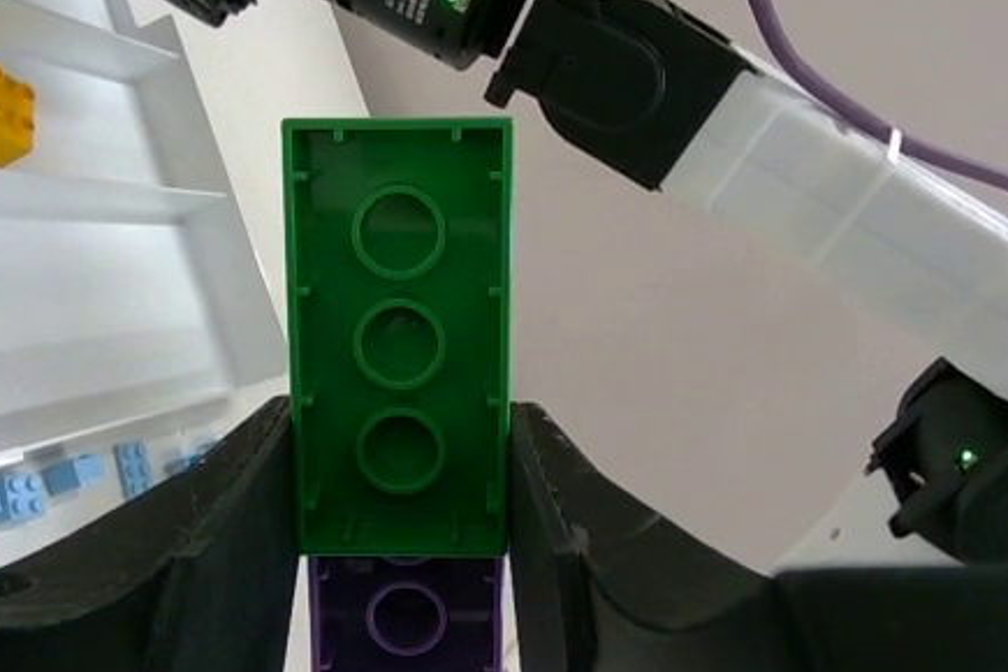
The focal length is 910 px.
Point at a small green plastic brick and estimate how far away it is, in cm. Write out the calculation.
Position in the image: (395, 202)
Edge pixels: (398, 121), (398, 554)
Apparent span = 554 - 121 = 433 px
True span ~ 6.4 cm
Distance from the camera = focal length * true span / apparent span = 910 * 6.4 / 433 = 13.5 cm
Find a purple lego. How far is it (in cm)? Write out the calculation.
Position in the image: (406, 629)
Edge pixels: (312, 632), (500, 635)
Apparent span = sqrt((500 - 312)**2 + (635 - 632)**2) = 188 px
True span ~ 3.0 cm
Distance from the camera = focal length * true span / apparent span = 910 * 3.0 / 188 = 14.5 cm
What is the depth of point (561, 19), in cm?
31.4
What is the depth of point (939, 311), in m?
0.355
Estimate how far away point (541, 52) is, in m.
0.319
